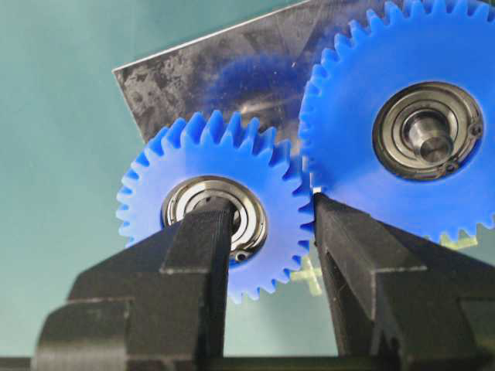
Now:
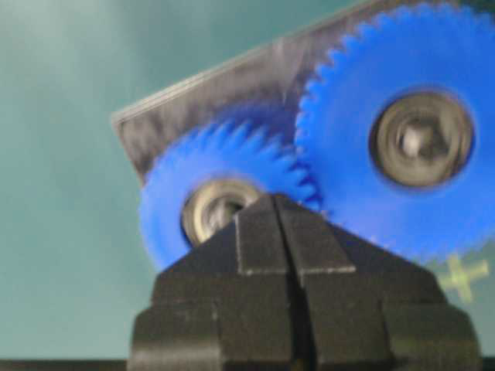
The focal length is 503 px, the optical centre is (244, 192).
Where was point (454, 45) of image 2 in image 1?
[475, 42]
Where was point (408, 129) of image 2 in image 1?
[415, 123]
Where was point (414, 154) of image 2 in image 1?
[418, 150]
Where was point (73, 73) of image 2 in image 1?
[75, 14]
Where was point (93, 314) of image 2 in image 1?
[88, 253]
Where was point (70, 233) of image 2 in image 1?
[67, 175]
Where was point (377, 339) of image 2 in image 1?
on the gripper
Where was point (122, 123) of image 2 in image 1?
[124, 75]
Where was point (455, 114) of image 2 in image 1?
[465, 112]
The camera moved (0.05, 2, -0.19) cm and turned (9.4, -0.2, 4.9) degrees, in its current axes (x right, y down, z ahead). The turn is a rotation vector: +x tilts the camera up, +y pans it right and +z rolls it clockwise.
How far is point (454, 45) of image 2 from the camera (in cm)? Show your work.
Same point in image 1: (475, 42)
Lens distortion: small
Without the rotation = (475, 42) rotated by (-9.4, 0.2, -4.9) degrees = (459, 110)
Parallax in y = 110 - 45 = 65 px
Pixels from centre = 110 - 192 = -82 px
Depth = (focal length · move down - pixels from centre · move ahead) / parallax = (503 · 2 - (-82) · (-0.19)) / 65 = (1006 - 15.58) / 65 = 990.42 / 65 = 15.2 cm
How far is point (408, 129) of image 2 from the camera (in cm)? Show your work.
Same point in image 1: (415, 123)
Lens distortion: small
Without the rotation = (415, 123) rotated by (-9.4, 0.2, -4.9) degrees = (412, 192)
Parallax in y = 192 - 129 = 63 px
Pixels from centre = 192 - 192 = 0 px
Depth = (focal length · move down - pixels from centre · move ahead) / parallax = (503 · 2 - 0 · (-0.19)) / 63 = (1006 - 0) / 63 = 1006 / 63 = 16.0 cm
